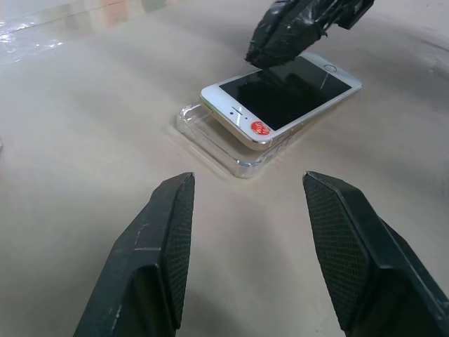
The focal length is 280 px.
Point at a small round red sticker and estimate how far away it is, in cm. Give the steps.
Pixel: (257, 126)
Endpoints: (253, 123), (266, 134)
Apparent size = √((266 - 253)² + (134 - 123)²) = 17 px
True size ≈ 1.0 cm
Distance = focal length · true size / apparent size = 280 · 1.0 / 17 = 16.5 cm
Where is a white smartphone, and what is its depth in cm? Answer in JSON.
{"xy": [262, 105], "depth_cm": 17.0}
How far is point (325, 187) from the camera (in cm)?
8.4
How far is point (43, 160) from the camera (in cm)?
14.1
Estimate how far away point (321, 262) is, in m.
0.091
